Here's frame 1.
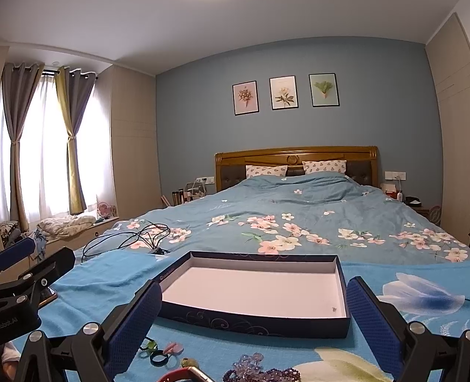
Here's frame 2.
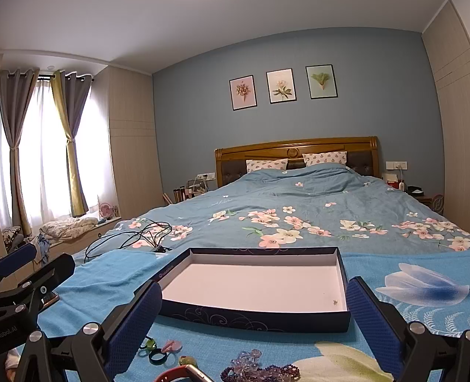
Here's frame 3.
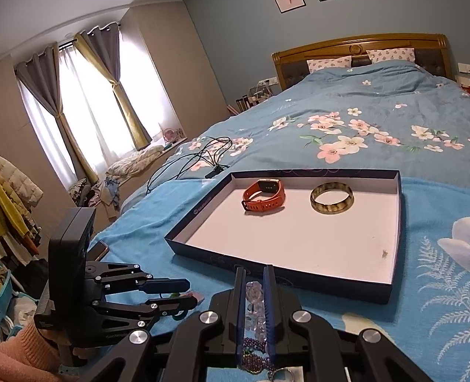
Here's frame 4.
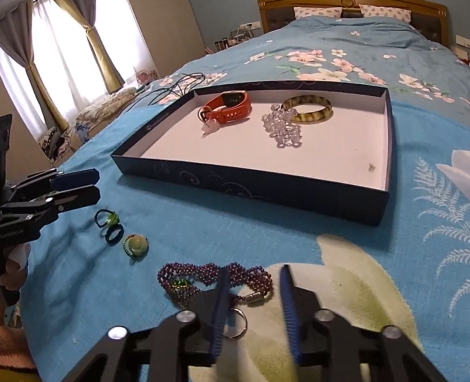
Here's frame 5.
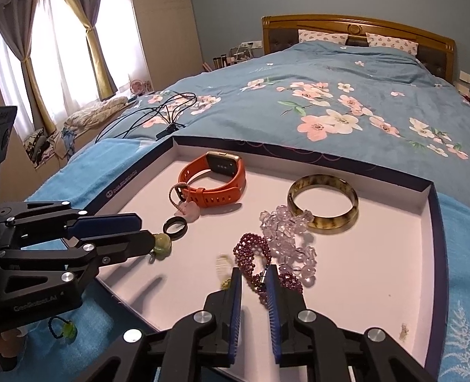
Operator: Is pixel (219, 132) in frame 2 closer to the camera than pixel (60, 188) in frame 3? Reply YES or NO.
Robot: NO.
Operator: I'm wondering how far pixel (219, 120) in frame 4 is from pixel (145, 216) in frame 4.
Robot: Around 15 cm.
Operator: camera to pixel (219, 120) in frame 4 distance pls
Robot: Around 28 cm.
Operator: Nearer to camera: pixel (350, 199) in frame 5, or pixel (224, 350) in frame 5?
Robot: Pixel (224, 350) in frame 5.
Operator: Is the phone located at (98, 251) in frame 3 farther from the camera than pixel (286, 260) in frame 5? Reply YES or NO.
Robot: YES.
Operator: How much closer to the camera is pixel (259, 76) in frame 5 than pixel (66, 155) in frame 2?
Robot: 124 cm.
